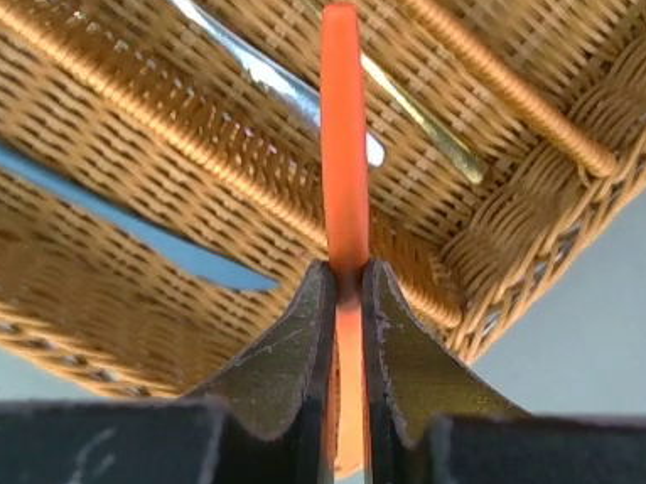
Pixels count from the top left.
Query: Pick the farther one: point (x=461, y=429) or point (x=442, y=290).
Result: point (x=442, y=290)
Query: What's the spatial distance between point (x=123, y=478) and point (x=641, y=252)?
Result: approximately 35.6cm
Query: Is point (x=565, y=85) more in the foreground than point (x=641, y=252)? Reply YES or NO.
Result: YES
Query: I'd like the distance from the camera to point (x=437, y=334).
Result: approximately 28.3cm
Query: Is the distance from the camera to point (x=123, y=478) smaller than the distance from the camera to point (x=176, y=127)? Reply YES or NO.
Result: YES
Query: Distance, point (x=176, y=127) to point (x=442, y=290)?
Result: approximately 13.1cm
